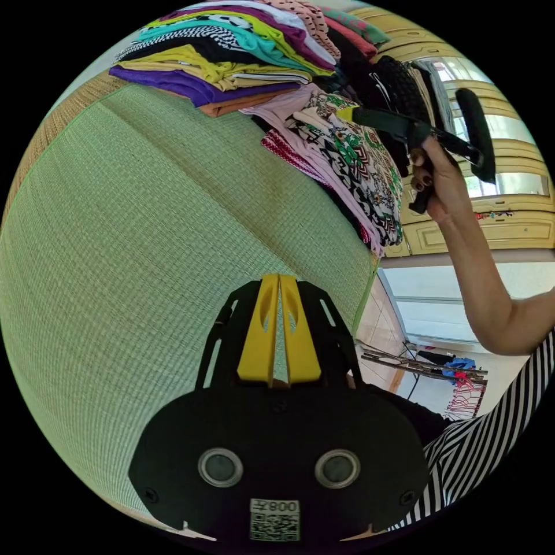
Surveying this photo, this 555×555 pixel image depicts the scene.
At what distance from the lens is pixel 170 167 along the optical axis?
0.618ft

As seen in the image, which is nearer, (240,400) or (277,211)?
(240,400)

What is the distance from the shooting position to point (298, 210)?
1.118 ft

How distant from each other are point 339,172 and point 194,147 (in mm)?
319

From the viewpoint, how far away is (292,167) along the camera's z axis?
32.3 cm

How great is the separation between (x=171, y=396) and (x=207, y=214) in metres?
0.328

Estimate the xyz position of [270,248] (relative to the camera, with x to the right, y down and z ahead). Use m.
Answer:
(-0.017, -0.064, 0.310)

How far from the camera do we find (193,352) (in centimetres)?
23.9

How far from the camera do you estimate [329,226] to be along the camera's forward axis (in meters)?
0.398

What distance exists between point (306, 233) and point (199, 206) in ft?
0.756

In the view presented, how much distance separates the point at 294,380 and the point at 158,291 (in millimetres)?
238

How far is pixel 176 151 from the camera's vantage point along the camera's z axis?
187mm

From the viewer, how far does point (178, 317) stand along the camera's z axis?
224 millimetres

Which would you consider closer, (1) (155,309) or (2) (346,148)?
(1) (155,309)

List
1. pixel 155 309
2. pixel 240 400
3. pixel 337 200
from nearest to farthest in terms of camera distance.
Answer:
pixel 240 400 < pixel 155 309 < pixel 337 200

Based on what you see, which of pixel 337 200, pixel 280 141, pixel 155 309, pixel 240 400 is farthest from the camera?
pixel 337 200

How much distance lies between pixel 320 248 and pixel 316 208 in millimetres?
99

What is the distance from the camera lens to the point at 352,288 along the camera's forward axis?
18.72 inches

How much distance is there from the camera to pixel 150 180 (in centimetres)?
17.5

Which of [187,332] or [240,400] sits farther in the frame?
[187,332]

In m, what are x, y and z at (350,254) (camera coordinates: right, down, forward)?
(0.212, -0.082, 0.457)

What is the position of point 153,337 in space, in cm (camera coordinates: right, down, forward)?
(-19.7, 8.7, 20.0)

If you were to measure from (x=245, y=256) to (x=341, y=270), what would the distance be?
285 mm
